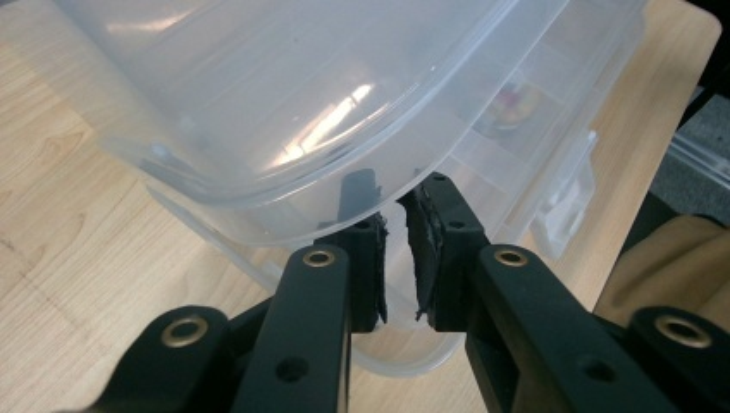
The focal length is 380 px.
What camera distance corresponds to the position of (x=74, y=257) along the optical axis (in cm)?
27.2

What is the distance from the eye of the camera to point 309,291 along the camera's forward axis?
6.6 centimetres

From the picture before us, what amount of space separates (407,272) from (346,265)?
21.6 cm

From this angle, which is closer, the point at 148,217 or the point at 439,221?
the point at 439,221

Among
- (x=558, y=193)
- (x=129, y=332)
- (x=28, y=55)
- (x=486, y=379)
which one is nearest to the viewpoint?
(x=486, y=379)

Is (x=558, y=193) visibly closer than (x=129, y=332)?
Yes

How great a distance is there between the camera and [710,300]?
0.268 m

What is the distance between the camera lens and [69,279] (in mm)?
265

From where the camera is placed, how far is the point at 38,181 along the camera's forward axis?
29.3 cm

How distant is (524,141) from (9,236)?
0.418 meters

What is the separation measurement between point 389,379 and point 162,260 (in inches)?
7.28

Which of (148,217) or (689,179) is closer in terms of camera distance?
(148,217)

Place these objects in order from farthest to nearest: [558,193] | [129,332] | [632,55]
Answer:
1. [632,55]
2. [129,332]
3. [558,193]

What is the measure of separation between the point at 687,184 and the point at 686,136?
18.7cm

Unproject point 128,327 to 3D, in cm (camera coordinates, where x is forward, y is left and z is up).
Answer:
(25.5, 16.3, -8.3)

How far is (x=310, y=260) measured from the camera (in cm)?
7.7

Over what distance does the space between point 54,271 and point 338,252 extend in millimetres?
292

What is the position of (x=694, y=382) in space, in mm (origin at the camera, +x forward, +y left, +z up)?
(46, -41, -22)

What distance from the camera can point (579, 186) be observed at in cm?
24.8

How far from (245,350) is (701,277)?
38.8cm

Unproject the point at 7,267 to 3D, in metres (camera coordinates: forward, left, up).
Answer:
(0.266, 0.256, -0.044)

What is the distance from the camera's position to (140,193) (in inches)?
11.62

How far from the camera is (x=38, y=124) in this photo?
314 mm
